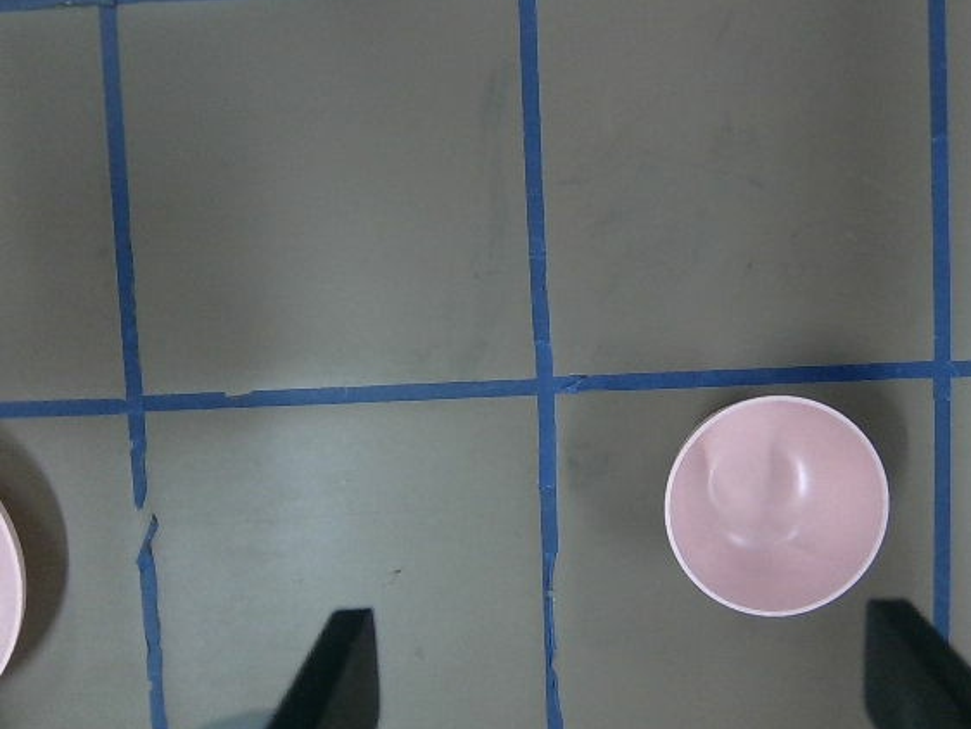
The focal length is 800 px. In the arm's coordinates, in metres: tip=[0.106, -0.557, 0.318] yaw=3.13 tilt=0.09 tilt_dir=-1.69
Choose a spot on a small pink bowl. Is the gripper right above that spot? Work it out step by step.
Small pink bowl: at (778, 503)
Where the gripper would land: (576, 426)
Offset right in the image ≈ 0.119 m
Offset up in the image ≈ -0.049 m
Image right, in the arm's axes = (cos(yaw), sin(yaw)) = (cos(3.13), sin(3.13)) = (-1.000, 0.012)
Image up, in the arm's axes = (-sin(yaw), cos(yaw)) = (-0.012, -1.000)
Move = offset right * image right + offset up * image up = 0.119 * (-1.000, 0.012) + (-0.049) * (-0.012, -1.000) = (-0.118, 0.050) m
Target = tip + move = (0.106, -0.557) + (-0.118, 0.050) = (-0.012, -0.507) m
Distance to move = sqrt((-0.118)^2 + 0.050^2) = 0.128 m
Lined up (within 0.02 m)? 0.128 >= 0.02, so no
